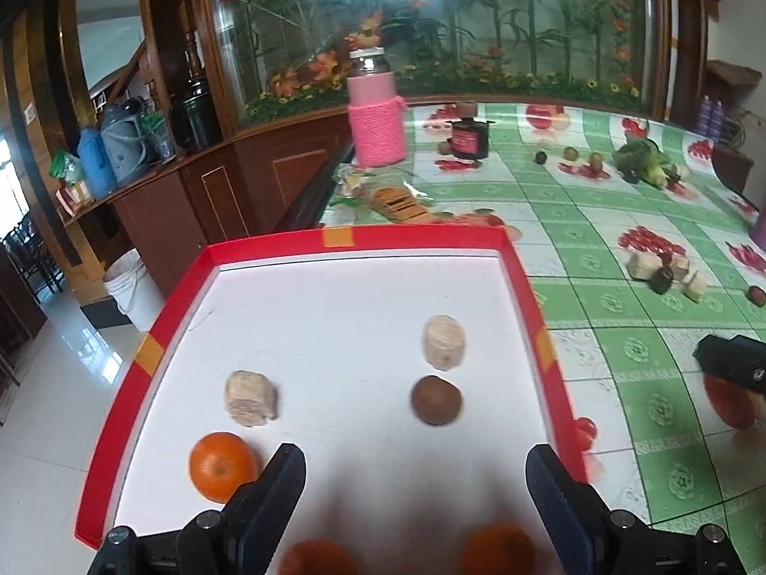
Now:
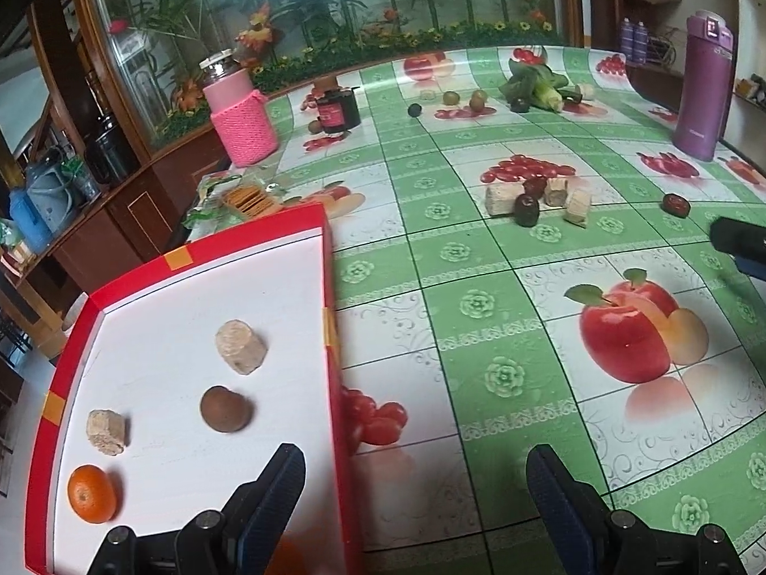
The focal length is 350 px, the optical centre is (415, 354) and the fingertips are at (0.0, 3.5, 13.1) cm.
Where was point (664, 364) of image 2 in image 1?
[752, 417]
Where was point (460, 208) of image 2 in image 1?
[607, 265]
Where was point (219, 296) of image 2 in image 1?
[390, 287]
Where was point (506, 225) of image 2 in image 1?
[643, 289]
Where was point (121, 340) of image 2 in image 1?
[250, 302]
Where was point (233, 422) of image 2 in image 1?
[446, 415]
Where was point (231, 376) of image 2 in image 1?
[424, 368]
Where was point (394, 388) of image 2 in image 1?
[585, 406]
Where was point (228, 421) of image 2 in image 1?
[443, 414]
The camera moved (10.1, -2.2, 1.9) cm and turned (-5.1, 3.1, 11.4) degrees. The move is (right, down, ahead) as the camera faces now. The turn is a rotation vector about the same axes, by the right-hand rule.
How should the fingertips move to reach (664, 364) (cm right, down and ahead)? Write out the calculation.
In image 1: (752, 417)
Lens distortion: too large to triangulate
Depth by eye ≈ 15.4 cm
Right of the camera ≈ 13.4 cm
Down from the camera ≈ 0.5 cm
From the fingertips = (right, down, depth) - fingertips = (13.4, 0.5, 15.4) - (0.0, 3.5, 13.1) = (13.4, -3.0, 2.3) cm
Between the fingers? no
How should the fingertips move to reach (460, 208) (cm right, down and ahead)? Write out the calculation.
In image 1: (607, 265)
Lens distortion: too large to triangulate
Depth by eye ≈ 25.3 cm
Right of the camera ≈ 3.4 cm
Down from the camera ≈ -11.3 cm
From the fingertips = (right, down, depth) - fingertips = (3.4, -11.3, 25.3) - (0.0, 3.5, 13.1) = (3.4, -14.8, 12.2) cm
Between the fingers? no
